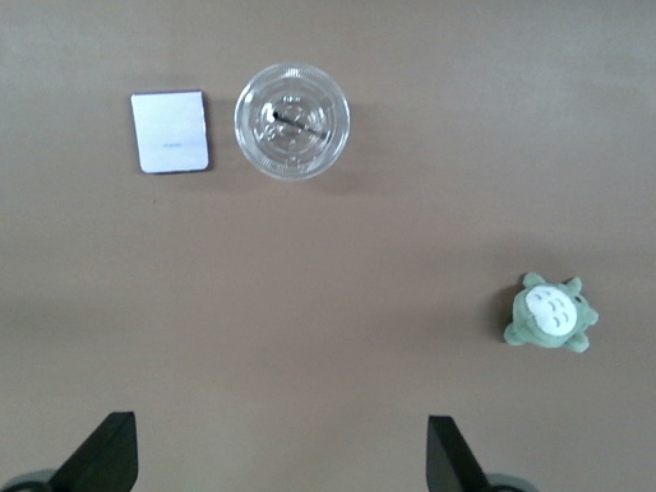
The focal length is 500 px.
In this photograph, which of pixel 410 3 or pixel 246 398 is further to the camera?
pixel 246 398

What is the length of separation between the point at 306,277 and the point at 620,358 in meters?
0.437

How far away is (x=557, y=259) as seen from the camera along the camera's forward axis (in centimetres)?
62.3

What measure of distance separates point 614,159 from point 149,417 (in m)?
0.664

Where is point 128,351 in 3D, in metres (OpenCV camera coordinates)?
(-0.249, 0.131, 0.607)

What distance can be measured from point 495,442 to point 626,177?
0.386m

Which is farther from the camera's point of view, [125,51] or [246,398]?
[246,398]

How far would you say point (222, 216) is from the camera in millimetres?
580

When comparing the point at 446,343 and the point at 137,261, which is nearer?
the point at 137,261

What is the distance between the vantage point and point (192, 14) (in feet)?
1.733

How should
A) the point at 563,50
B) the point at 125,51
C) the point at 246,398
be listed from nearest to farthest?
1. the point at 125,51
2. the point at 563,50
3. the point at 246,398

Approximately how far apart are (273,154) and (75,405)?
1.433 ft

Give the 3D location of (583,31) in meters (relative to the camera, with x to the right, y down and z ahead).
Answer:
(0.291, -0.245, 0.563)

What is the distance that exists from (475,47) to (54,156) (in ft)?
1.609

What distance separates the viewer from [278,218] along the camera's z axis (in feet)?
1.921

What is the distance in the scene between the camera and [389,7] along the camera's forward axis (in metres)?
0.541

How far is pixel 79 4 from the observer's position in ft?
1.694

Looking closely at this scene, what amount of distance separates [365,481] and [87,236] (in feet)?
1.594

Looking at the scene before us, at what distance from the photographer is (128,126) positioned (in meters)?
0.549

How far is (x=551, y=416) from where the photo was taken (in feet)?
2.216

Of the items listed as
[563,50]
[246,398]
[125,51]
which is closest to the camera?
[125,51]

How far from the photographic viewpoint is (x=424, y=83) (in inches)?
22.13

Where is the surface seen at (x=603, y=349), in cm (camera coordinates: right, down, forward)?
(36.5, 13.9, 65.8)
